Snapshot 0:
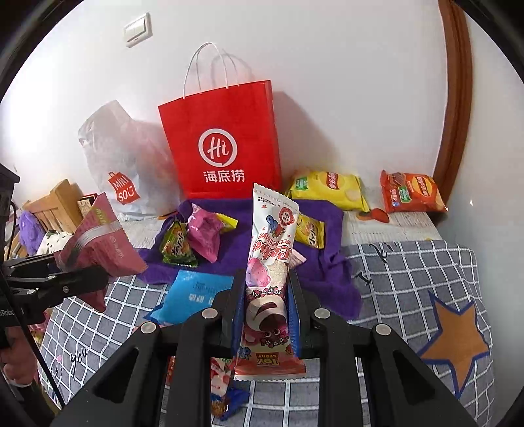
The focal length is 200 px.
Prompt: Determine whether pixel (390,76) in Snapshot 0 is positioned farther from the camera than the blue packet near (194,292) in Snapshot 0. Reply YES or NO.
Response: YES.

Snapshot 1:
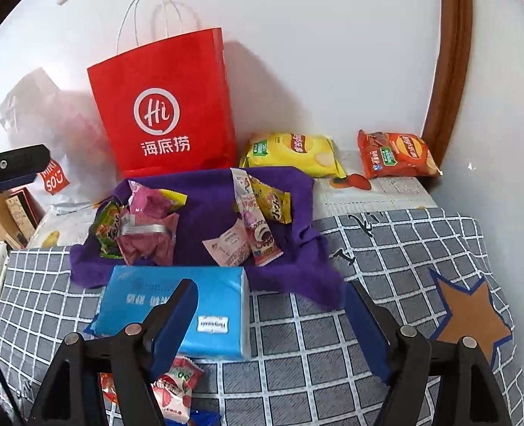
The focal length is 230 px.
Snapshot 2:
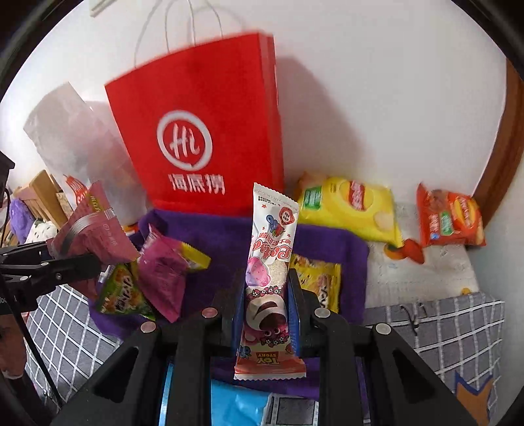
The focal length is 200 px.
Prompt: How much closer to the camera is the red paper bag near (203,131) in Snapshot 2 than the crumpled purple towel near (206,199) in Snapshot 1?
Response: 17.5 centimeters.

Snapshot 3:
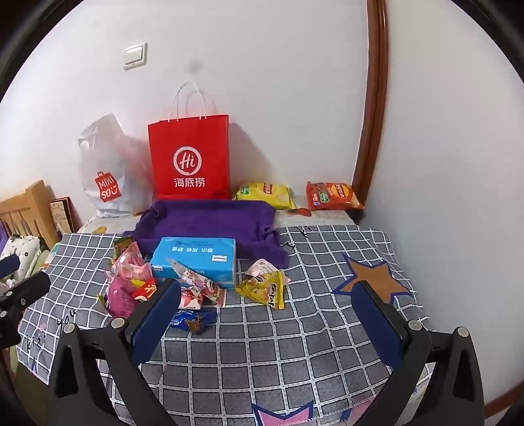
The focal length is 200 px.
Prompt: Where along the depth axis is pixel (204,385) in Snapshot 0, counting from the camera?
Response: ~4.5 centimeters.

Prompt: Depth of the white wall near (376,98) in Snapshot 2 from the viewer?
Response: ~23.0 centimeters.

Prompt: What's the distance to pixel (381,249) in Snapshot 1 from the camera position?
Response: ~28.6 centimeters.

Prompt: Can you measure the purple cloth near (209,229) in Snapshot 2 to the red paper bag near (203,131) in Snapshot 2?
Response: ~14.9 centimeters.

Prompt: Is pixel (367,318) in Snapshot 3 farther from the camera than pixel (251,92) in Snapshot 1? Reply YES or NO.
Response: NO.

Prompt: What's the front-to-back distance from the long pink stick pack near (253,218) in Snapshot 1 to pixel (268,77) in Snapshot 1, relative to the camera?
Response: ~11.2 centimeters.

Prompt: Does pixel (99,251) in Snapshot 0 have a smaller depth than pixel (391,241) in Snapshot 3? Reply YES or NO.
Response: YES.

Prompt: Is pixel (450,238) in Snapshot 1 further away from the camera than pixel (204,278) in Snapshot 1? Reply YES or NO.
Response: YES.

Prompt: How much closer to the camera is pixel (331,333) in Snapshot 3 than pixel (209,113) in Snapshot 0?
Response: 5.8 centimeters.

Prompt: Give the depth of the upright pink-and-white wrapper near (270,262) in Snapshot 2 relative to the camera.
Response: ~11.3 centimeters.

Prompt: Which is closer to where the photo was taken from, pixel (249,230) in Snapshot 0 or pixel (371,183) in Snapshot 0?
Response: Pixel (249,230) in Snapshot 0.

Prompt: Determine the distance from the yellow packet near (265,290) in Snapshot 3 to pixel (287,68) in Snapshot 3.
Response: ~60.7 centimeters.

